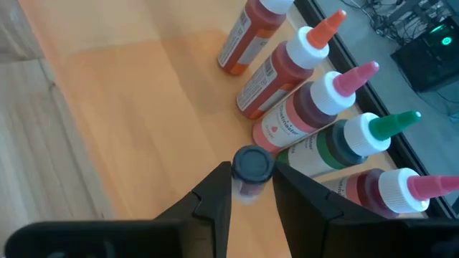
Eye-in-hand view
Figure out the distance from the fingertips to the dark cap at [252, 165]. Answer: 0.6 cm.
